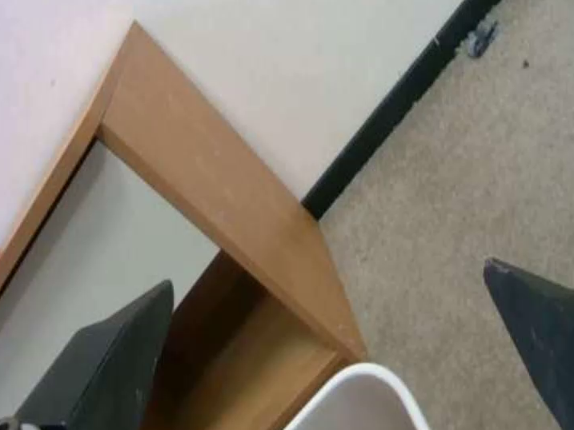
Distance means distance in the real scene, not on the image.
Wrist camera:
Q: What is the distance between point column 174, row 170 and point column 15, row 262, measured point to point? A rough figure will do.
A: 0.17 metres
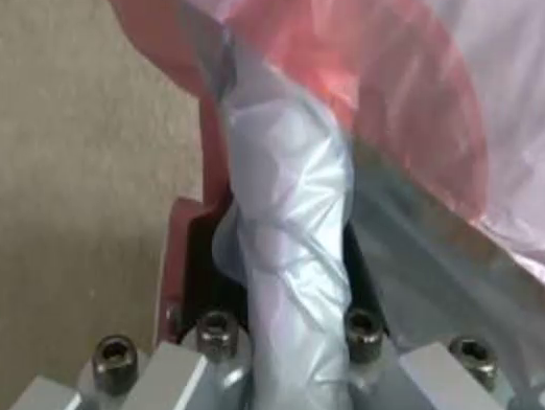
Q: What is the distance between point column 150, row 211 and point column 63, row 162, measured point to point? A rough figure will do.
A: 0.08 metres
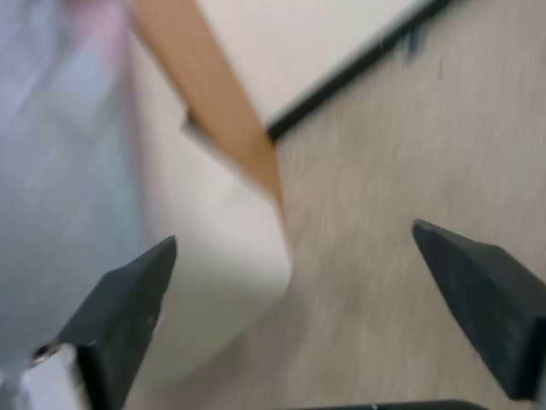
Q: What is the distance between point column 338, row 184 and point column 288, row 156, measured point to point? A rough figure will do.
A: 0.20 metres
